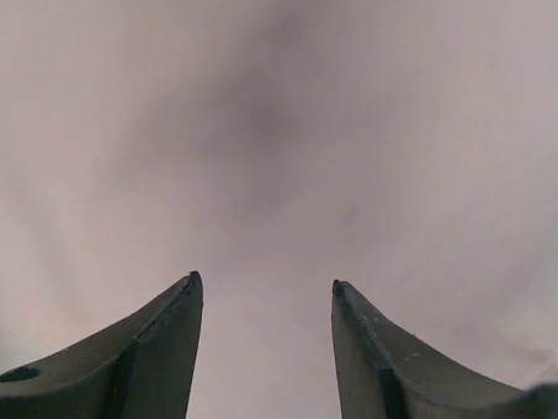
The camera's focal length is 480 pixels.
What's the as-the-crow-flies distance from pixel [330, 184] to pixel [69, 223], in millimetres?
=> 115 millimetres
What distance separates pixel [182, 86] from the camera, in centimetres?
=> 19.7 centimetres
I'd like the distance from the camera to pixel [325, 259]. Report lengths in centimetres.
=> 23.1 centimetres
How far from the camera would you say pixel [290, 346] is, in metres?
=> 0.244 metres
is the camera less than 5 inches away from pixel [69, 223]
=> no
